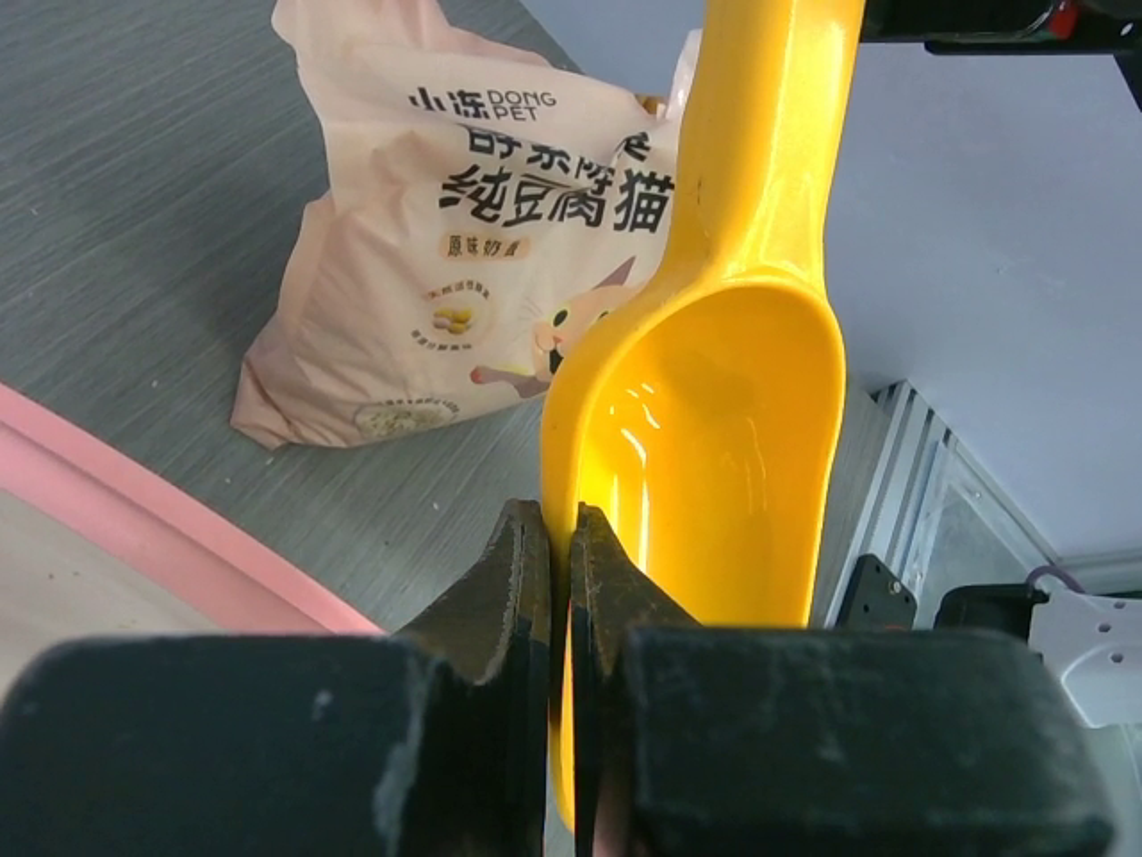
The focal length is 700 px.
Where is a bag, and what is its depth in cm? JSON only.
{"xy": [493, 213], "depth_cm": 26.6}
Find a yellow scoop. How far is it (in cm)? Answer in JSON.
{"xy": [691, 415], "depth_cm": 15.7}
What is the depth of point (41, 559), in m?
0.29
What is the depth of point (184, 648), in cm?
3.4
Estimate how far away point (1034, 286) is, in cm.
57.9
